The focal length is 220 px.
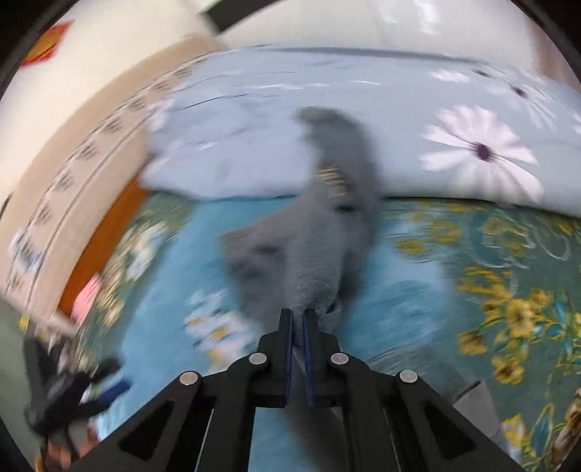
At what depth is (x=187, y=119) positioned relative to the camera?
2.037 ft

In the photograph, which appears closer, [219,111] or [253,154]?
[253,154]

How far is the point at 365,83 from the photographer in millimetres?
403

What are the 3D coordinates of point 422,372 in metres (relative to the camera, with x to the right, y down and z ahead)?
(0.119, 0.109, 0.158)

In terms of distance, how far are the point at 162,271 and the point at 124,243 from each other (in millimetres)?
436

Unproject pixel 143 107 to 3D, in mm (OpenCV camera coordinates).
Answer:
(-696, -680, 693)

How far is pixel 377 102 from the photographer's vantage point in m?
0.347

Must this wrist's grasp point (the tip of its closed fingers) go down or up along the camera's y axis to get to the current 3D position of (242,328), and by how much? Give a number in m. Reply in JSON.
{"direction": "down", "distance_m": 0.064}

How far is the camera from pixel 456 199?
0.235 m

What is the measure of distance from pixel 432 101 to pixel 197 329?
0.571 meters

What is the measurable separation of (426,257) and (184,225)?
0.519m

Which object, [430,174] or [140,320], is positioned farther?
[140,320]

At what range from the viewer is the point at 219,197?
498 mm

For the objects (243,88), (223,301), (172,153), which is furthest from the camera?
(172,153)

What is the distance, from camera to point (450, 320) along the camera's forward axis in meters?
0.171

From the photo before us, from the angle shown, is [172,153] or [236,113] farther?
[172,153]

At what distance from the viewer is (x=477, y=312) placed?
15.9cm

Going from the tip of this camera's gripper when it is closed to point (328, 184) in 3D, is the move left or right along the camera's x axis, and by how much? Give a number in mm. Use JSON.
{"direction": "right", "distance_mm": 40}

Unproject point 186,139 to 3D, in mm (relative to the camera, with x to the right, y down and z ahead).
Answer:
(-376, -403, 647)

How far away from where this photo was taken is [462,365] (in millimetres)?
141

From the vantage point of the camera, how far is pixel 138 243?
0.614 metres

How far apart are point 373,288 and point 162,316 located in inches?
14.87

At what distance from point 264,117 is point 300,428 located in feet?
2.085

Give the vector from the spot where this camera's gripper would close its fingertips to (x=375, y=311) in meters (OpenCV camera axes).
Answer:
(0.086, 0.024, 0.088)

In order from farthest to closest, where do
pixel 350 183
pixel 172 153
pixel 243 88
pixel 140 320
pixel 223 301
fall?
pixel 172 153 → pixel 243 88 → pixel 140 320 → pixel 223 301 → pixel 350 183

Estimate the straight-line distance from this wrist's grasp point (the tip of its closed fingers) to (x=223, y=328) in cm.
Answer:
20.7

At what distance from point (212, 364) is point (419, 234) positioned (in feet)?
1.051
